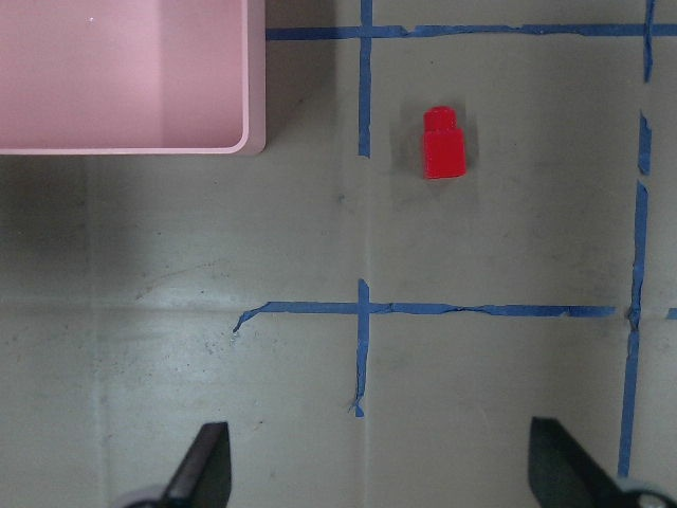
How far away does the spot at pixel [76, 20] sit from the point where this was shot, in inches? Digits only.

16.9

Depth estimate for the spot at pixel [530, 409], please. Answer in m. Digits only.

0.446

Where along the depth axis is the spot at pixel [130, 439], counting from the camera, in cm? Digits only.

47.0

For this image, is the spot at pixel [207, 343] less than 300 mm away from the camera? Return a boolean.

False

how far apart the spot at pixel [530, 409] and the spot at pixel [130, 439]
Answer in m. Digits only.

0.376

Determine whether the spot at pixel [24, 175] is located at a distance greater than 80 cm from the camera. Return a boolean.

False

